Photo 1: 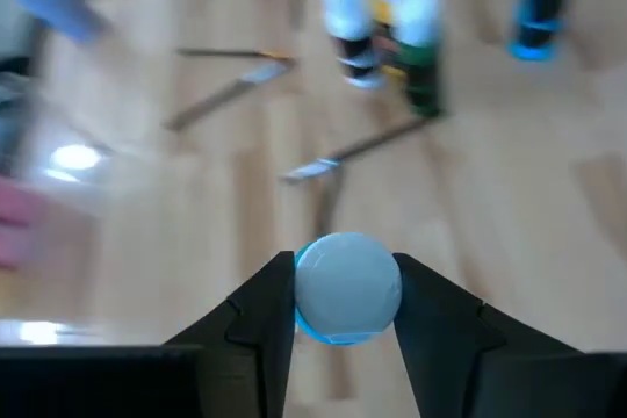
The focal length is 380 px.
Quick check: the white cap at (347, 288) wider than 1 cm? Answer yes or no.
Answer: Yes.
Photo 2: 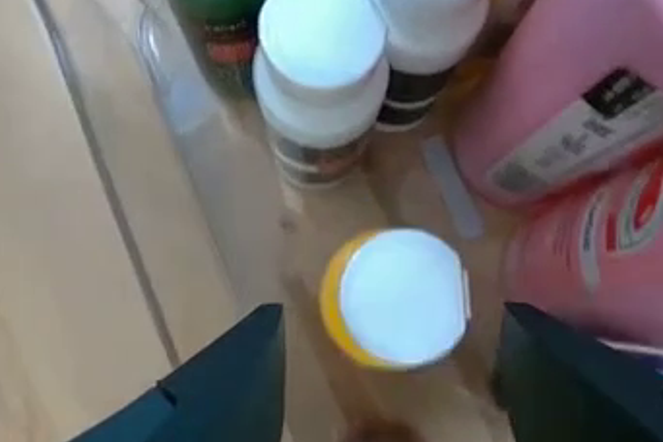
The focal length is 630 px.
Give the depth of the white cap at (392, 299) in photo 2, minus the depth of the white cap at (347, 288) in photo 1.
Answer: 3.5 cm.
